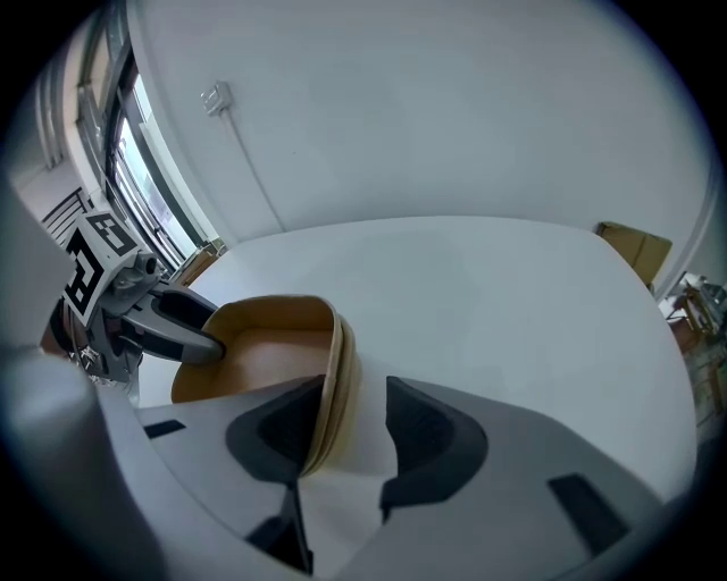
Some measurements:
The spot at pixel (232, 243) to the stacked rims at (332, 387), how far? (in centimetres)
Straight line: 86 centimetres.
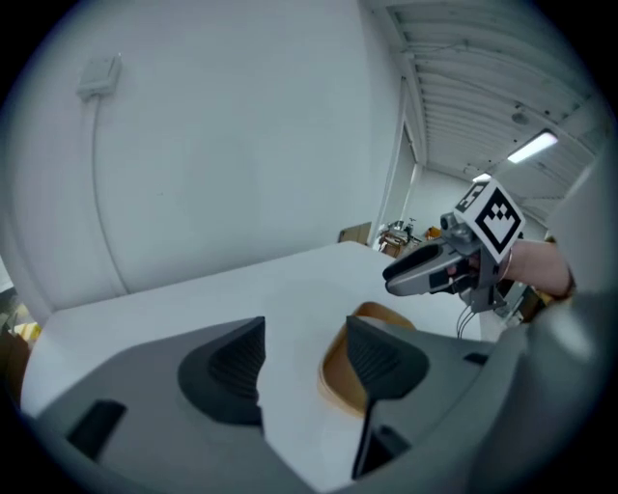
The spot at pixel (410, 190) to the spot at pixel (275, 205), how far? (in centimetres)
Straight line: 509 centimetres.
